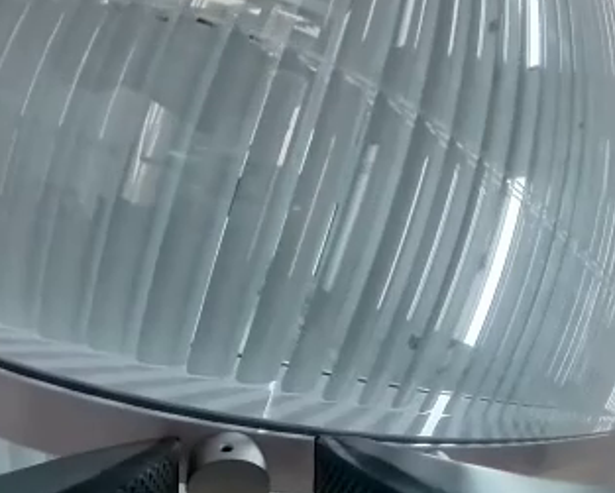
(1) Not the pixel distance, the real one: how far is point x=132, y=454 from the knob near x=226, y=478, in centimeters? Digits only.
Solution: 3.3
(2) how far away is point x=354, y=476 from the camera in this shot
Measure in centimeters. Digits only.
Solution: 6.5
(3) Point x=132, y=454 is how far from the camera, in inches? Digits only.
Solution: 2.4
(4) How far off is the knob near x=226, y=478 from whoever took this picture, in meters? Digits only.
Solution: 0.076
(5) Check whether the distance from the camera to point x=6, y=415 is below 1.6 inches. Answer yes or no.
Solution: No
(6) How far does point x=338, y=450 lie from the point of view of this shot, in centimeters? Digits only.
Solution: 7.5
